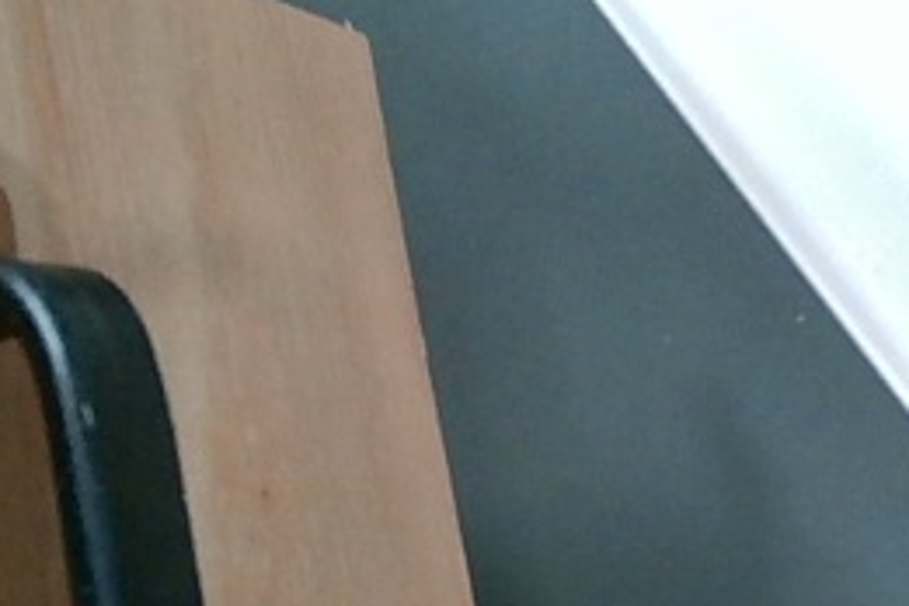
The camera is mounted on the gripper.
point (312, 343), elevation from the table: 0.171m
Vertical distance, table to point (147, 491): 0.261m
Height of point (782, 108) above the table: 0.000m
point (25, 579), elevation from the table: 0.248m
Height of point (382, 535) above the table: 0.165m
